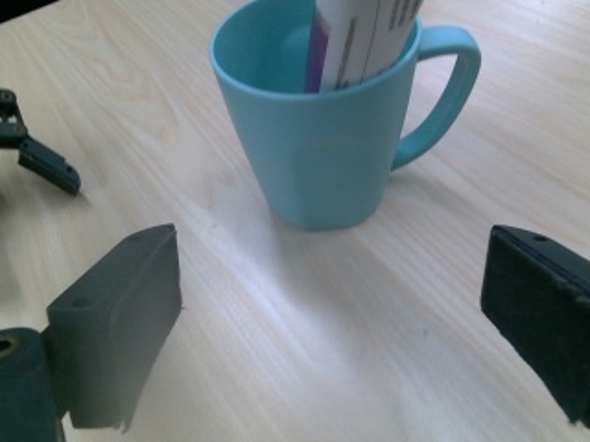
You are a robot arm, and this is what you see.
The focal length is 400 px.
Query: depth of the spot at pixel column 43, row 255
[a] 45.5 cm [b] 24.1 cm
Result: b
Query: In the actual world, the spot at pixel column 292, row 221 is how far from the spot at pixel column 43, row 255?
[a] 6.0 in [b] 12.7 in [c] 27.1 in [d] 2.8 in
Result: a
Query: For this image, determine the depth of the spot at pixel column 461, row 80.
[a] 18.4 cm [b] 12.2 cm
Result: a
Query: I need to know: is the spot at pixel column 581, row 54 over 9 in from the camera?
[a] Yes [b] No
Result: a
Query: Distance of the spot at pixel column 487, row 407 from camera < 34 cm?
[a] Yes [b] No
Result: a
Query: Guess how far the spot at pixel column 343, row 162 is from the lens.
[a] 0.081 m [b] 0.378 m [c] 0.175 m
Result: c
